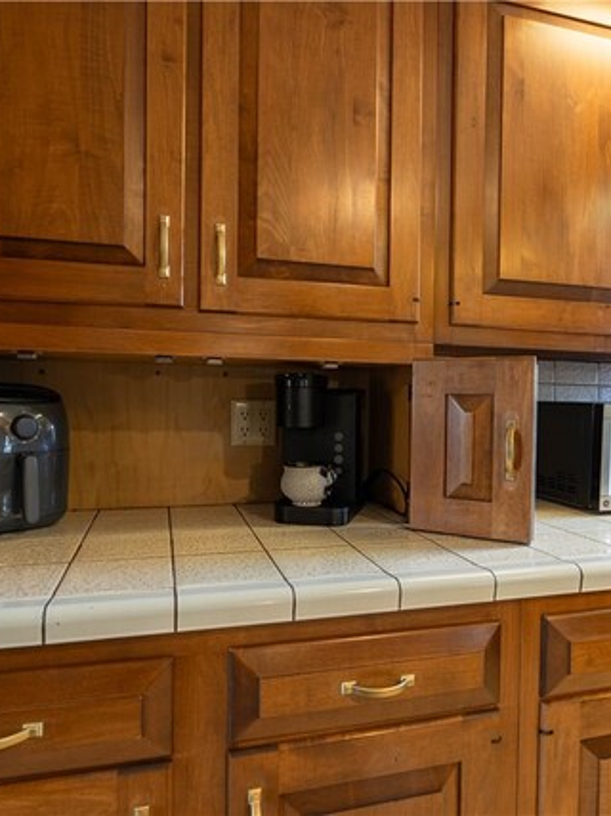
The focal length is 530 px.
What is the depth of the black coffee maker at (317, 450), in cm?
123.4
